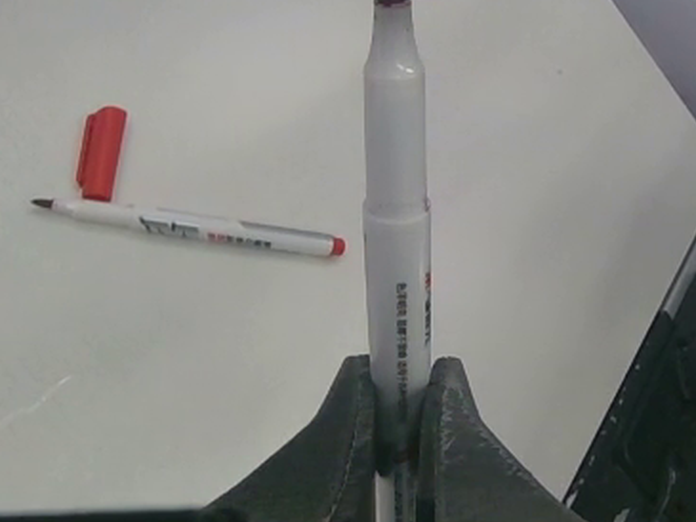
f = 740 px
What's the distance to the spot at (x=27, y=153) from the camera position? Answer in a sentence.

The camera sees the spot at (x=27, y=153) at a depth of 30.5 centimetres.

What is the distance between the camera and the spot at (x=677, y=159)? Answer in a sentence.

The range from the camera to the spot at (x=677, y=159) is 58.6 centimetres.

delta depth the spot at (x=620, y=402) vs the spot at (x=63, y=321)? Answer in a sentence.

The spot at (x=620, y=402) is farther from the camera than the spot at (x=63, y=321) by 14.9 centimetres.

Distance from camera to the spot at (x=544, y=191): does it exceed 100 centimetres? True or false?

false

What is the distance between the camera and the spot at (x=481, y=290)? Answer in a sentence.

Looking through the camera, the spot at (x=481, y=290) is about 41.2 centimetres away.

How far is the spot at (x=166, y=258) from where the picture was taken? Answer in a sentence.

Looking through the camera, the spot at (x=166, y=258) is about 32.1 centimetres away.

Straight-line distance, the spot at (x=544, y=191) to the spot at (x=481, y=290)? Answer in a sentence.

The direct distance between the spot at (x=544, y=191) and the spot at (x=481, y=290) works out to 10.3 centimetres.

